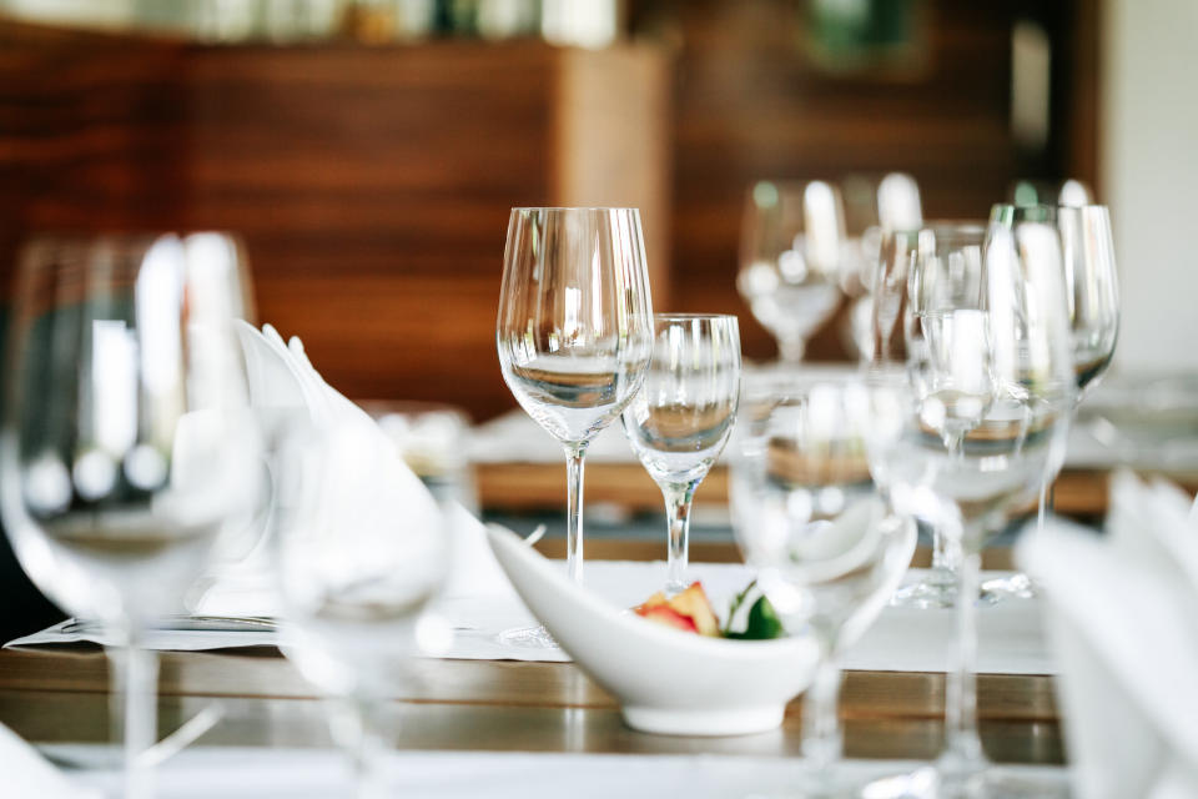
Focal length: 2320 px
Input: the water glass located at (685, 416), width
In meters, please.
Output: 0.055m
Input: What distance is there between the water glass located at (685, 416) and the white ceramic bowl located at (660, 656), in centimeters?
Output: 18.2cm
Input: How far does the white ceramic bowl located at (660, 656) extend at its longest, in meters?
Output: 0.148m
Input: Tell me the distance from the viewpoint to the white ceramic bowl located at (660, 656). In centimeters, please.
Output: 100.9cm
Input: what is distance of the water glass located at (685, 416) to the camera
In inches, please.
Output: 45.6in
